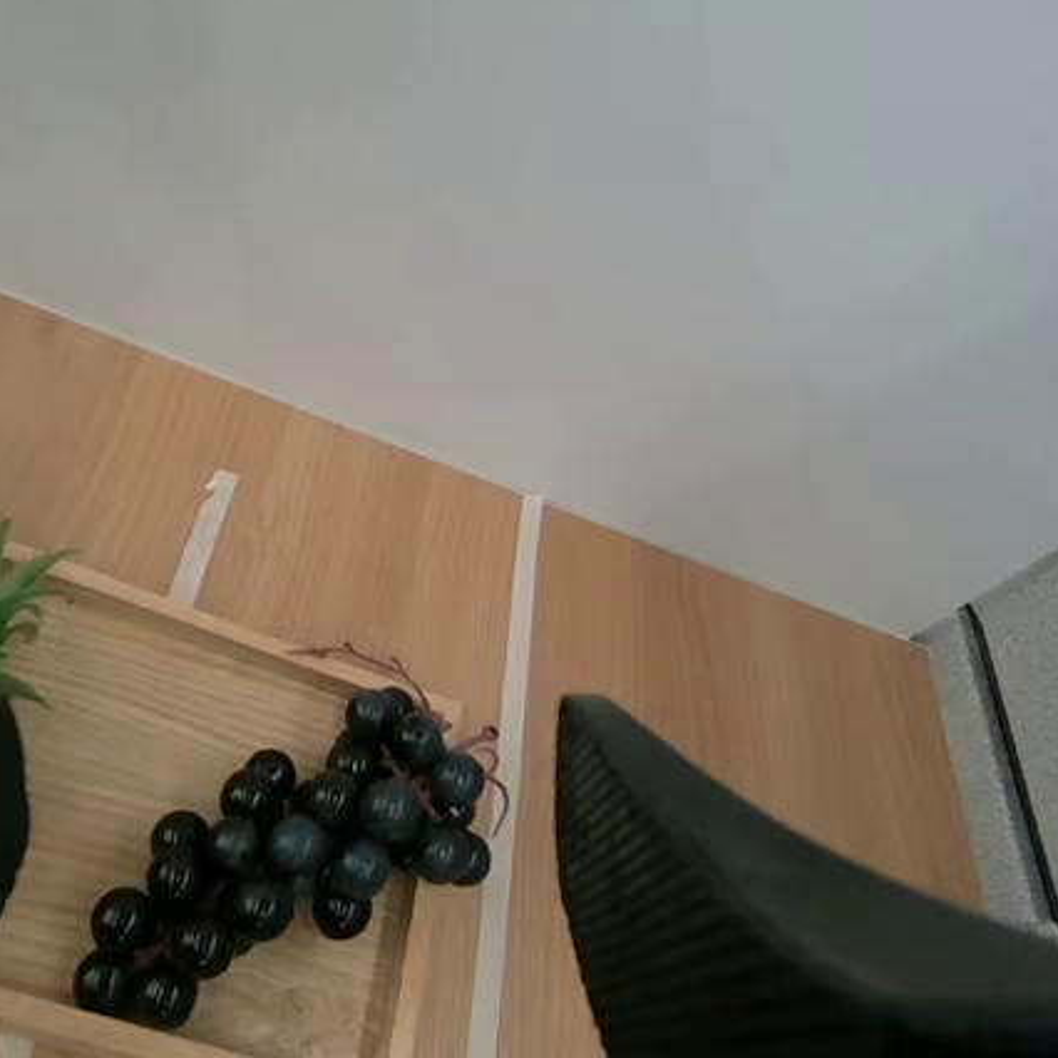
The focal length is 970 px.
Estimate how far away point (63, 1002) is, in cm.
32.1
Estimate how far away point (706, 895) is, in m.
0.07
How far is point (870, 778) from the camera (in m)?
0.52
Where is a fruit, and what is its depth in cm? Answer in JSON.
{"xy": [125, 920], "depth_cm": 31.5}
